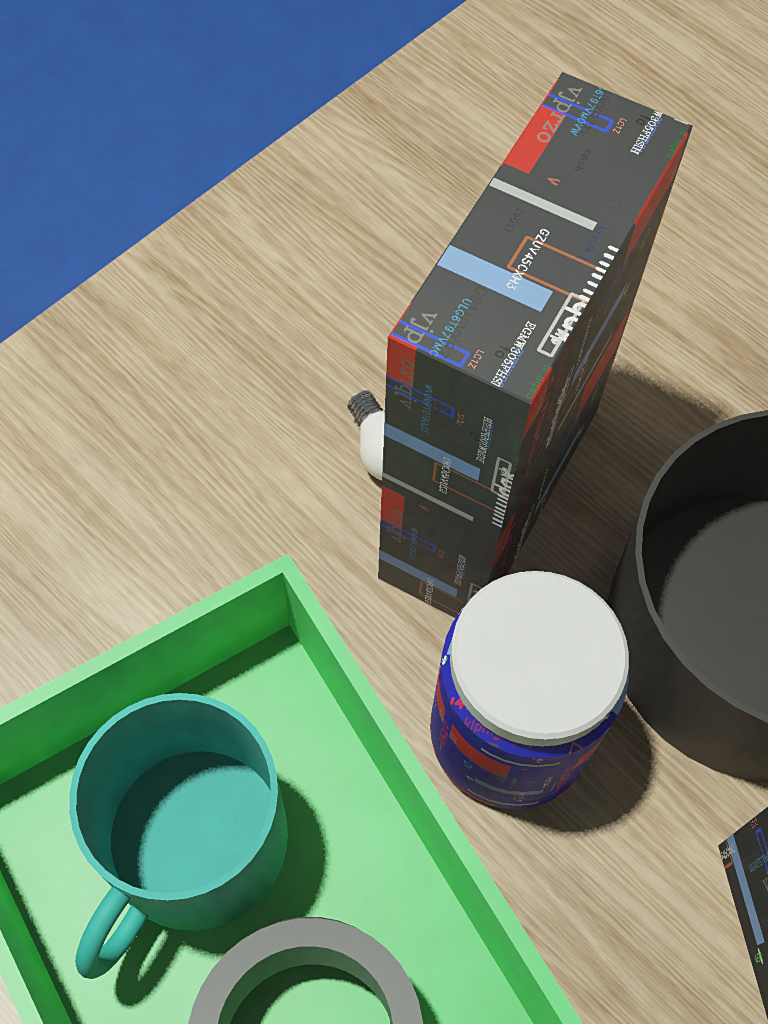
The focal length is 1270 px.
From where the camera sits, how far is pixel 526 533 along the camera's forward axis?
697 millimetres

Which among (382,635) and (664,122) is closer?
(664,122)

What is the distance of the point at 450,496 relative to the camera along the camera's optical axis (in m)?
0.573

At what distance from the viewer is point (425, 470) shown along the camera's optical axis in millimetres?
564

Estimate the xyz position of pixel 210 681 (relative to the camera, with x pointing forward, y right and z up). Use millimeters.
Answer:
(671, -91, -89)

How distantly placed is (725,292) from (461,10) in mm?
285

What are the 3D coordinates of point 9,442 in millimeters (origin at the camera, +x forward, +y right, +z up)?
(734, -216, 40)

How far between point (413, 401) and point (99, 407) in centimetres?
28.9

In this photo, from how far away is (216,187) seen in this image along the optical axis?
0.818 metres

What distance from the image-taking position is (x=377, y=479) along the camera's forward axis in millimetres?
728

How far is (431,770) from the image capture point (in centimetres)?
65.5

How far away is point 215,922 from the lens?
605 millimetres

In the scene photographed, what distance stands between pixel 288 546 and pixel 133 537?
8.7cm

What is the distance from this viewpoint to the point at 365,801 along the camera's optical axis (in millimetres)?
645

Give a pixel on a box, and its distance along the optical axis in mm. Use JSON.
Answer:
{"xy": [517, 339], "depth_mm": 487}

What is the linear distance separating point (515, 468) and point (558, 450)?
0.435ft

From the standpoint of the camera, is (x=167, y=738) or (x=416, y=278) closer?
(x=167, y=738)

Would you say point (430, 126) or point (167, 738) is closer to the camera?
point (167, 738)
